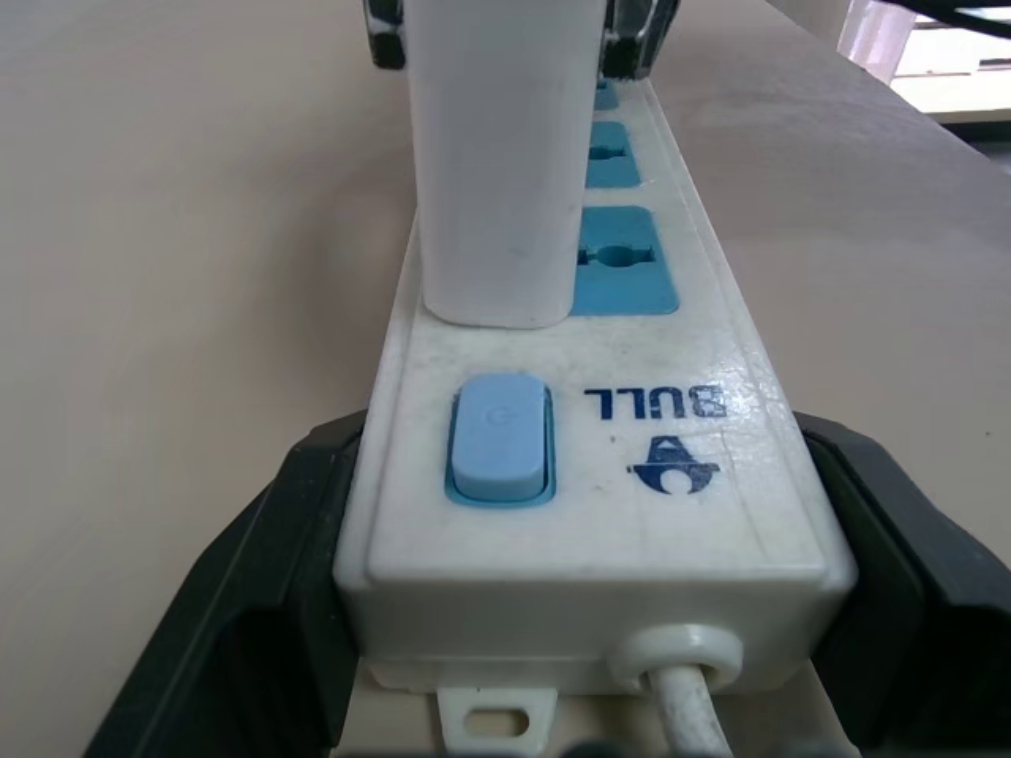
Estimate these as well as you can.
Q1. How wide is the blue rocker switch where the fingers would close on it? Say it as you would aloud.
A1. twelve millimetres

Q2. Estimate how far from the lens the charger is. Say it as you would aloud.
A2. seventy-four millimetres

Q3. From where this photo was taken, how far away is the blue rocker switch? Say it as you would aloud.
A3. seventy-five millimetres

